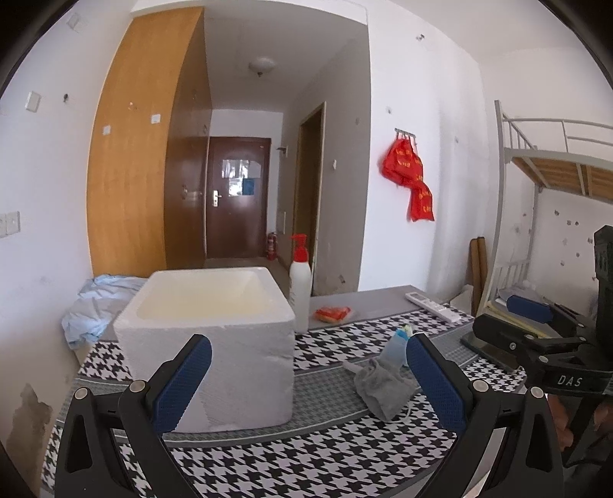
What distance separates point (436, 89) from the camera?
1388 mm from the camera.

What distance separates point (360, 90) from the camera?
1363 mm from the camera.

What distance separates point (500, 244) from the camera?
1137 mm from the camera.

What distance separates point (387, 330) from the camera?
498 mm from the camera.

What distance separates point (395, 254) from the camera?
1659 mm from the camera.

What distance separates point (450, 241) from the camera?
1848 mm from the camera.

